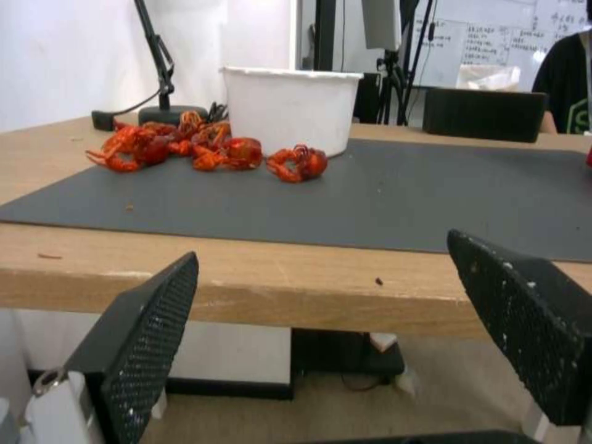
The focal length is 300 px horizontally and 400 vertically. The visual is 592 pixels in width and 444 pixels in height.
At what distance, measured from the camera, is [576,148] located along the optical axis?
2.045 feet

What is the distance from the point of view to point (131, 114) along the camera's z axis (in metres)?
0.743

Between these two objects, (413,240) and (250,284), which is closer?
(250,284)

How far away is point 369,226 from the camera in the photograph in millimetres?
254

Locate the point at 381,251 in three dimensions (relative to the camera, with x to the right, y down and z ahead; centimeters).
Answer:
(6.4, 1.5, 22.3)

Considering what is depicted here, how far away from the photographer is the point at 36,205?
264mm

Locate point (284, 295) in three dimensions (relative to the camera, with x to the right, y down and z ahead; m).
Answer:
(-0.007, 0.032, 0.183)

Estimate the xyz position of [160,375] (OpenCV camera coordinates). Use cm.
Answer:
(-4.0, 3.4, 8.9)

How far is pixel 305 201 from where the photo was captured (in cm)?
29.8

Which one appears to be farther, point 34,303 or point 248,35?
point 248,35

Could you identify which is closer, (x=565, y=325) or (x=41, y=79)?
(x=565, y=325)

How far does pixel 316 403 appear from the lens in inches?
42.10

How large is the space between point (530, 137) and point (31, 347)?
63.66 inches

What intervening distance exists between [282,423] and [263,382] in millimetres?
123

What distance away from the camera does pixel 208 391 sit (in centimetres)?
106.8

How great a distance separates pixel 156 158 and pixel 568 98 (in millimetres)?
2043

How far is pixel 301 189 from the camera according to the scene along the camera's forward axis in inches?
12.96

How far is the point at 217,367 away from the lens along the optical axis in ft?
3.470

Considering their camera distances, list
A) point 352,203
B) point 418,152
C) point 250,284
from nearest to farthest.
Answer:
point 250,284, point 352,203, point 418,152

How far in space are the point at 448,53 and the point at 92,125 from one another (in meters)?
2.514

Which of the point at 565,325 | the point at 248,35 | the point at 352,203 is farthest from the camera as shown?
the point at 248,35

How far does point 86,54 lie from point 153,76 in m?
0.175
